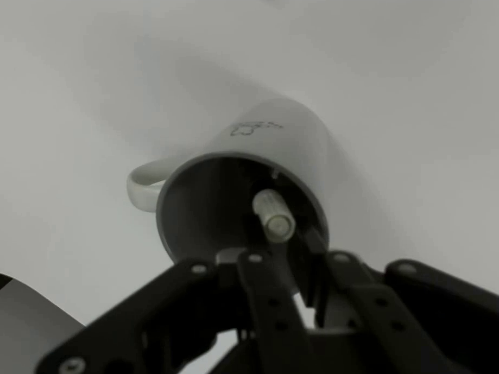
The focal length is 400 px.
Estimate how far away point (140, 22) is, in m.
0.288
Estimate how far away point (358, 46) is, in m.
0.251
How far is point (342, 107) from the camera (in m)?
0.272
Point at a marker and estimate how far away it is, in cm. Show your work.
Location: (273, 212)
Opposite edges: (260, 223), (289, 209)
Span in pixels = √((289 - 260)² + (223 - 209)²) = 32 px
Actual span ≈ 1.4 cm
Distance = focal length × actual span / span in pixels = 400 × 1.4 / 32 = 17.5 cm
